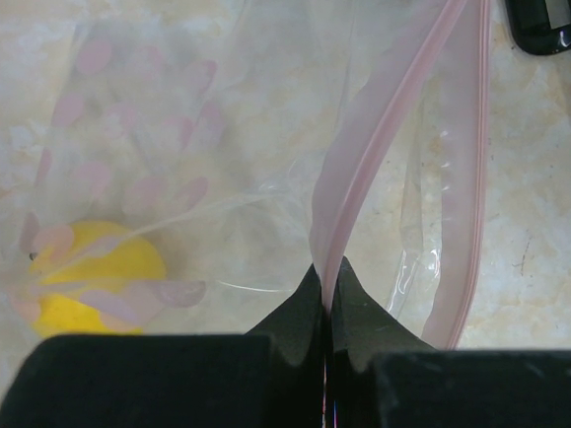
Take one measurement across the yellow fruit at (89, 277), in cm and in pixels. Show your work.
Physical size: about 8.2 cm
Edge pixels: (40, 279), (165, 275)
Apparent size = sqrt((165 - 40)^2 + (279 - 275)^2) = 125 px
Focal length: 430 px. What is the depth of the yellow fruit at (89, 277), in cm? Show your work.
Distance from the camera = focal length * physical size / apparent size = 430 * 8.2 / 125 = 28.2 cm
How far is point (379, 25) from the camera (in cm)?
33.9
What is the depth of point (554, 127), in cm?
36.0
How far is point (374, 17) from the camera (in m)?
0.34
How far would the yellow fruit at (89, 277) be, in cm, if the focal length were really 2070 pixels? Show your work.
Distance from the camera = focal length * physical size / apparent size = 2070 * 8.2 / 125 = 135.8 cm
